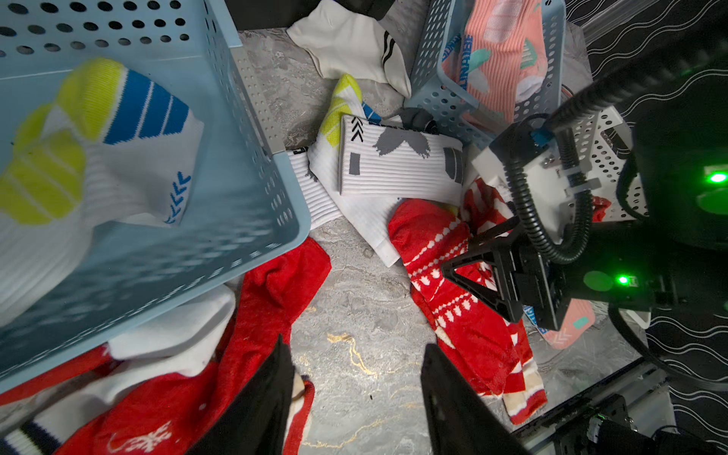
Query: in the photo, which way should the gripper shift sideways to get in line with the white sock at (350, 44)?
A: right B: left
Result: B
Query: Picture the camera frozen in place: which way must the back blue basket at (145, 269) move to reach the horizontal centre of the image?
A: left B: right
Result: B
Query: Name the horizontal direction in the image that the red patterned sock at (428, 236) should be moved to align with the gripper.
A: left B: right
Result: A
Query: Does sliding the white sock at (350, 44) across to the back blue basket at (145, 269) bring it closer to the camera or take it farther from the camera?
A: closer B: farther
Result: A
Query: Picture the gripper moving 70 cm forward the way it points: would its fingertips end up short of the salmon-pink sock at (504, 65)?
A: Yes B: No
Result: B
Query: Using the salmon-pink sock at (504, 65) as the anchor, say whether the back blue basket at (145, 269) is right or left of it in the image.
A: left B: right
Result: A
